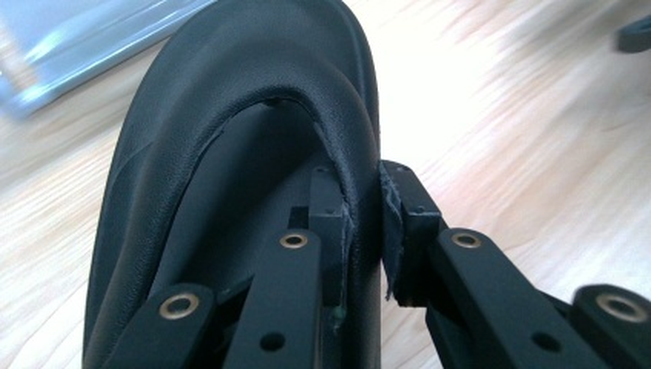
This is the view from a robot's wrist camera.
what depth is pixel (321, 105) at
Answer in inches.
3.5 in
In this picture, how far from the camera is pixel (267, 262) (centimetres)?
6.4 cm
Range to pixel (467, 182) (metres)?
0.204 m
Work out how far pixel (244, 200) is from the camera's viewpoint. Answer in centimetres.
12.3 cm
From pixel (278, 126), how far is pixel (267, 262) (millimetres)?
70 mm
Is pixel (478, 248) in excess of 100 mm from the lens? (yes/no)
no
